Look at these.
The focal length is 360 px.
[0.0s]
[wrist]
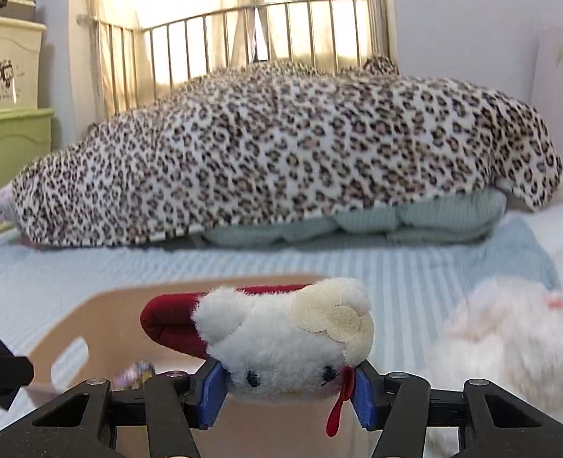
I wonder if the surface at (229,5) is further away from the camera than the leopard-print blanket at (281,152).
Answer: Yes
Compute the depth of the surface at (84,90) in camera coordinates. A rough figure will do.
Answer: 151 cm, roughly.
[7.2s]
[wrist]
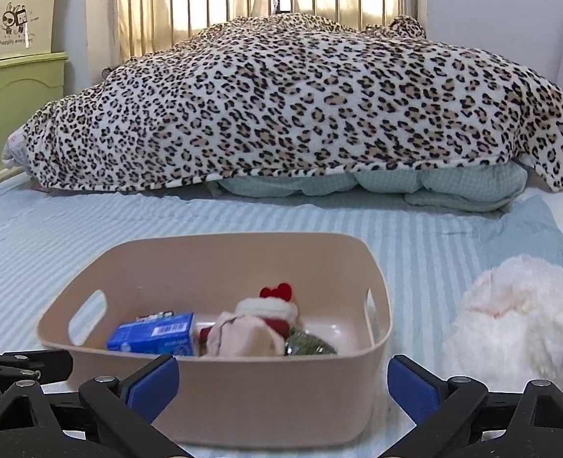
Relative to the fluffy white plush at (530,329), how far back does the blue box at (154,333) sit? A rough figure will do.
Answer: The blue box at (154,333) is 11 cm farther back.
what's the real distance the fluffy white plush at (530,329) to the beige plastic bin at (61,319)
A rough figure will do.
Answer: Estimated: 41 cm.
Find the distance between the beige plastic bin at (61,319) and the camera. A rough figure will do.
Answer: It's about 29 cm away.
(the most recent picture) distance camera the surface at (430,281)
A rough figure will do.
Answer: It's roughly 48 cm from the lens.
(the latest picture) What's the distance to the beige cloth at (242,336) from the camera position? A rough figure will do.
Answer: Estimated at 29 cm.
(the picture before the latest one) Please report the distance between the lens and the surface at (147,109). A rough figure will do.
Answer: 96 cm or so.
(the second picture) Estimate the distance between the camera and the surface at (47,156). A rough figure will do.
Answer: Roughly 85 cm from the viewpoint.
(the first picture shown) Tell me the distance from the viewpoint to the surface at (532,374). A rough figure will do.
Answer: The surface at (532,374) sits about 19 cm away.
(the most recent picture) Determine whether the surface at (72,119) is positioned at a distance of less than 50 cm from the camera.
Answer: No
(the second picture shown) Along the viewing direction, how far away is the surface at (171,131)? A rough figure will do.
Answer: Looks like 75 cm.
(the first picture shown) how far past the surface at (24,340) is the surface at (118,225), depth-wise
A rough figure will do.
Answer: 36 cm.
